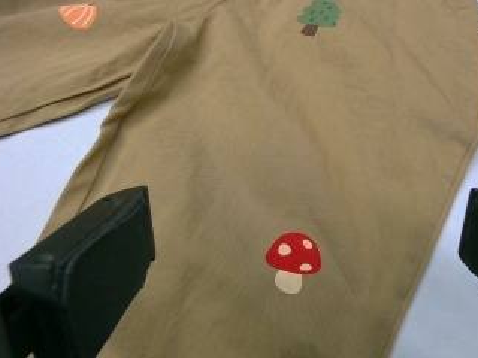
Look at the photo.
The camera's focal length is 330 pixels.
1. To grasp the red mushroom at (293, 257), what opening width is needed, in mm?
around 24 millimeters
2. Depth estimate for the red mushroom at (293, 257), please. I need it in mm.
around 144 millimeters
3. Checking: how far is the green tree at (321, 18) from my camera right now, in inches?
around 8.9 inches
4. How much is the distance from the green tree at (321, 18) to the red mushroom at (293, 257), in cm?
around 17.0 centimeters
